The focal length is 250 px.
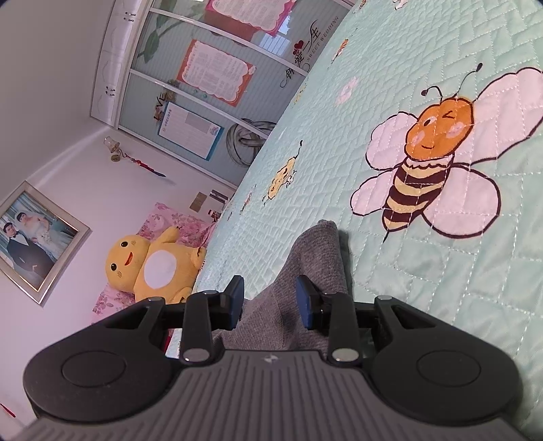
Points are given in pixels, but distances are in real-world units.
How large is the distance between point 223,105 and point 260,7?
3.013 feet

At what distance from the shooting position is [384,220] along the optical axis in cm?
12.9

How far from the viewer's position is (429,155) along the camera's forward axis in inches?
4.40

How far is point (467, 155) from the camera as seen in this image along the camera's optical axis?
85mm

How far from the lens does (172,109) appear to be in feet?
6.810

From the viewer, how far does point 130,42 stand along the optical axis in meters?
1.577

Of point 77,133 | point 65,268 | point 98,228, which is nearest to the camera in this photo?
point 65,268

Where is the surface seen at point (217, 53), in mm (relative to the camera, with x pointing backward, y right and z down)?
(-1685, -446, -1350)

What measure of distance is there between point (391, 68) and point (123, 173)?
2354 mm

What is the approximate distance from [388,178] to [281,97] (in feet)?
6.592

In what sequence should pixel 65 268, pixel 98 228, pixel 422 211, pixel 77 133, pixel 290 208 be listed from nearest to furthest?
pixel 422 211 < pixel 290 208 < pixel 65 268 < pixel 98 228 < pixel 77 133

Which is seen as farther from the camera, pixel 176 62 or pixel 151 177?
pixel 151 177

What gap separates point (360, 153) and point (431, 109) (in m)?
0.078

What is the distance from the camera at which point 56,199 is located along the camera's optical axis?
1488 millimetres

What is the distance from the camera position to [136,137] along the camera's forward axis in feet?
7.622

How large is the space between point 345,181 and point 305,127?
0.987 ft

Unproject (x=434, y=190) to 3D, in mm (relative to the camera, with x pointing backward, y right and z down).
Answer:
(-100, 74, -14)

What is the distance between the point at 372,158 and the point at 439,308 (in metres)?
0.127

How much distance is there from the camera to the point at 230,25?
1497 millimetres

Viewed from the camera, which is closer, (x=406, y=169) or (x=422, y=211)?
(x=422, y=211)

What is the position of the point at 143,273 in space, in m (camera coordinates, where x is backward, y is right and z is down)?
(-1.238, -0.706, 0.284)

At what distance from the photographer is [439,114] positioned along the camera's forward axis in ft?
0.370

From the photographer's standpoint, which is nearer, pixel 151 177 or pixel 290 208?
pixel 290 208
